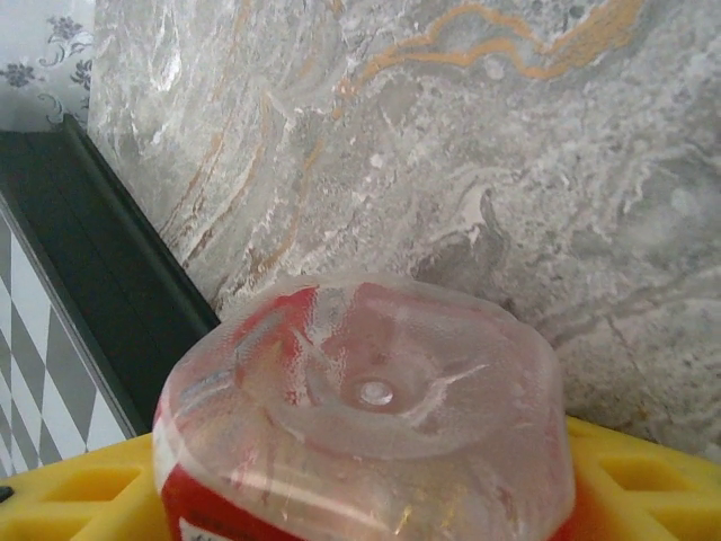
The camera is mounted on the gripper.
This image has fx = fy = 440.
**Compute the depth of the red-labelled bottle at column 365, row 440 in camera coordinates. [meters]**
0.059 m

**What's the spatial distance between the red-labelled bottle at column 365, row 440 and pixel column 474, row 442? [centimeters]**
1.5 cm

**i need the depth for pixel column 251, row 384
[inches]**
2.6 in

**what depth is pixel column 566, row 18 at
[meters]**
0.074 m

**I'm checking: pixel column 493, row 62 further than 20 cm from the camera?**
no

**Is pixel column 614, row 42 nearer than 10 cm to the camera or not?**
yes

